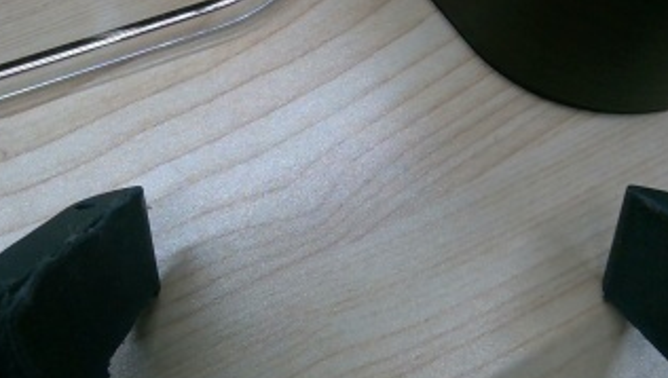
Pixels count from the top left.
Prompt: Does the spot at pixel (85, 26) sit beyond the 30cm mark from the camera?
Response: no

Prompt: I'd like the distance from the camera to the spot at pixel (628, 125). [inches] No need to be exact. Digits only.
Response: 4

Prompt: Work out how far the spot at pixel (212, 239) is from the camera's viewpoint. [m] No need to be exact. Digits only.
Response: 0.10

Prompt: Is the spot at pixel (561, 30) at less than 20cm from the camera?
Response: yes

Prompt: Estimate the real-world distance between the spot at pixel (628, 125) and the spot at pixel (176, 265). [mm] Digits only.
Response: 112

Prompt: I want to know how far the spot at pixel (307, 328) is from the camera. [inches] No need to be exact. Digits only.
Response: 4

